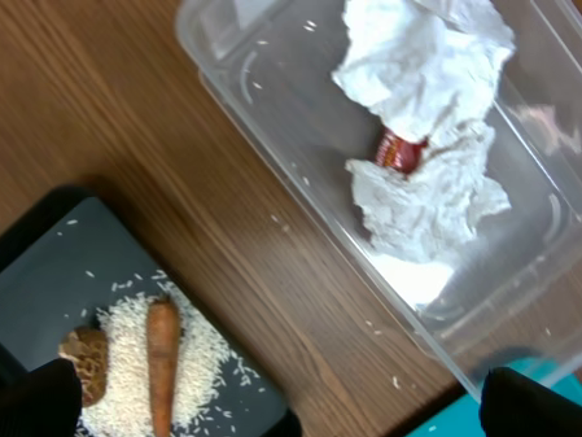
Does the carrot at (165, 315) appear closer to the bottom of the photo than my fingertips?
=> nope
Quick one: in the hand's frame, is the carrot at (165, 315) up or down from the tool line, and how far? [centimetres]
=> 12.8 cm down
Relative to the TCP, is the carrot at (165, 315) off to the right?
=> nope
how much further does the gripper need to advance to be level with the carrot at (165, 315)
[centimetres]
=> ~19.5 cm
